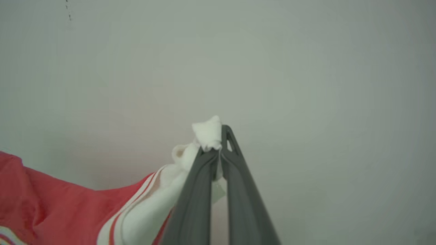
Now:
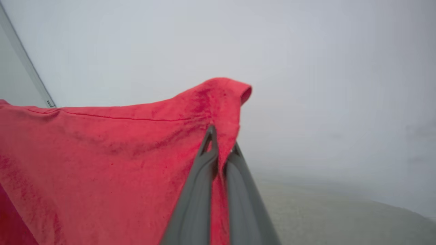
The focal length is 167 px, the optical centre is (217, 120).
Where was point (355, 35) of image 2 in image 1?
[336, 129]
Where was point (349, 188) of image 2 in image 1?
out of view
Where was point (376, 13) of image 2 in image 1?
[359, 104]
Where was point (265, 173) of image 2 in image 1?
out of view
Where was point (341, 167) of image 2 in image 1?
out of view
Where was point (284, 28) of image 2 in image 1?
[244, 118]
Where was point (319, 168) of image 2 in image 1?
out of view
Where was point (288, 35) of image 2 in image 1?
[250, 126]
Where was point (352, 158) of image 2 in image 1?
out of view
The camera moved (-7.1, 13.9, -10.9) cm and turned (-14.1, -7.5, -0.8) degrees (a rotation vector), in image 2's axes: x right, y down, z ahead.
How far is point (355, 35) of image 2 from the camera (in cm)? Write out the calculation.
Same point in image 1: (336, 129)
Lens distortion: too large to triangulate
Depth by eye ≈ 34.6 cm
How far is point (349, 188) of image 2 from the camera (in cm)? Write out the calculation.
Same point in image 1: out of view, so can't triangulate
Depth by eye ≈ 50.6 cm
